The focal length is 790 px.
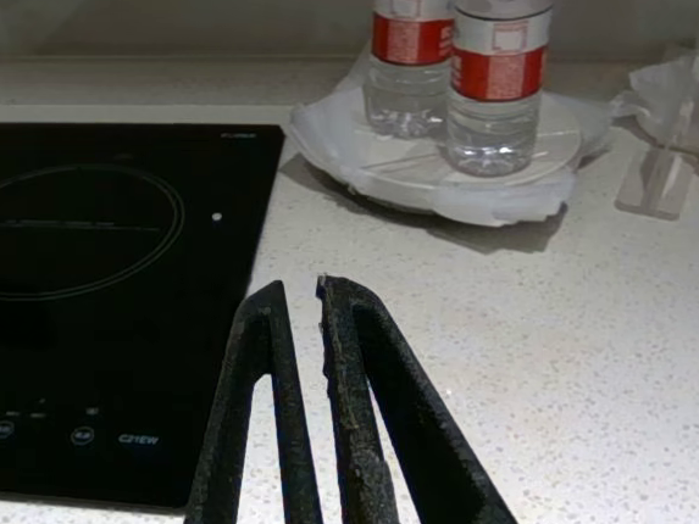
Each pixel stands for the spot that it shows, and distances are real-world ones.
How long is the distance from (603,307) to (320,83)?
1.173 feet

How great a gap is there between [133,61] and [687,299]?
53.0 centimetres

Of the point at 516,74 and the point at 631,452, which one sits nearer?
the point at 631,452

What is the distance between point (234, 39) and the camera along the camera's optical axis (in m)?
0.75

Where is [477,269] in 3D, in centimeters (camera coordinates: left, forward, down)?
(-8.3, 54.8, 0.7)

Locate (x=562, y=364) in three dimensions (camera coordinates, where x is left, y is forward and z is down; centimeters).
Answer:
(-12.2, 47.4, 6.2)

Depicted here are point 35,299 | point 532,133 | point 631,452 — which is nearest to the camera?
point 631,452

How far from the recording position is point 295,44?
750 millimetres

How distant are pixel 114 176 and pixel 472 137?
0.29 meters

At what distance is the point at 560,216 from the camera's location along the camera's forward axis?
23.82 inches

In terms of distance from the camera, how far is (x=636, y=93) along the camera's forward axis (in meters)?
0.72

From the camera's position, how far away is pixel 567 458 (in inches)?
16.30

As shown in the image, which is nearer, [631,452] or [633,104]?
[631,452]

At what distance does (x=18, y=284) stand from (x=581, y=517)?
37.8 cm

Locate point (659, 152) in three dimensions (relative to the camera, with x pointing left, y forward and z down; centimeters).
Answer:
(-23.9, 66.1, -8.3)

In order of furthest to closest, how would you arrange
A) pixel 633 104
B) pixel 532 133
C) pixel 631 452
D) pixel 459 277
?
pixel 633 104, pixel 532 133, pixel 459 277, pixel 631 452

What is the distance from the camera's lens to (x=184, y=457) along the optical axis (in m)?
0.40

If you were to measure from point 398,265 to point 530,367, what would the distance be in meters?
0.12

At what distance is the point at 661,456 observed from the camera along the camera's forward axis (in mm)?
418

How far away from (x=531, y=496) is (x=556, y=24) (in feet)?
1.57

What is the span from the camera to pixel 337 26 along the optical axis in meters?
0.74

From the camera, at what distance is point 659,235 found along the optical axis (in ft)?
1.93
